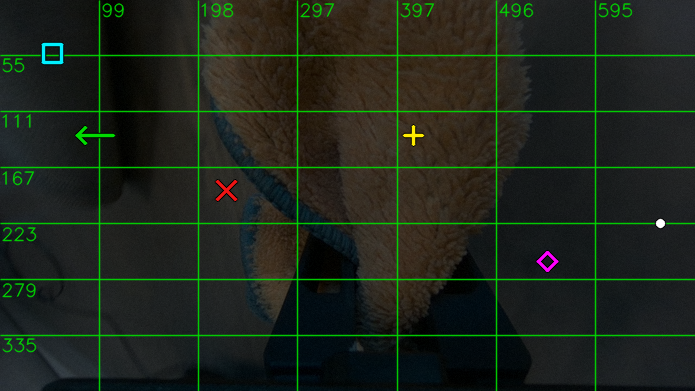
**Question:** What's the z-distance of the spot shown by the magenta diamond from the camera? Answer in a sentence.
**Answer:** From the lens, the spot shown by the magenta diamond is about 20.6 cm away.

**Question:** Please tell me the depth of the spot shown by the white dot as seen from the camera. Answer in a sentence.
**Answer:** The depth of the spot shown by the white dot is 16.6 cm.

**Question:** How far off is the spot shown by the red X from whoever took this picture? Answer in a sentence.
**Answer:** Looking through the camera, the spot shown by the red X is about 33.3 cm away.

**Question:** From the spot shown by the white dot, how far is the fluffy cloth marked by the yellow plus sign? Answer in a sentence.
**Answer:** The distance from the spot shown by the white dot to the fluffy cloth marked by the yellow plus sign is 17.3 cm.

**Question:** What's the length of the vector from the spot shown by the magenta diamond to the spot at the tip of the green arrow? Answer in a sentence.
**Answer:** The spot shown by the magenta diamond and the spot at the tip of the green arrow are 37.8 cm apart.

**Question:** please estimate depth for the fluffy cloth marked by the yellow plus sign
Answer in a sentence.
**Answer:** The fluffy cloth marked by the yellow plus sign lies at roughly 6.5 cm from the camera.

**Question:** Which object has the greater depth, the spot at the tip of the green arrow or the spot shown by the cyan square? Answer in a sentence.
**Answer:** When the spot at the tip of the green arrow and the spot shown by the cyan square are compared by camera distance, the farther is the spot at the tip of the green arrow.

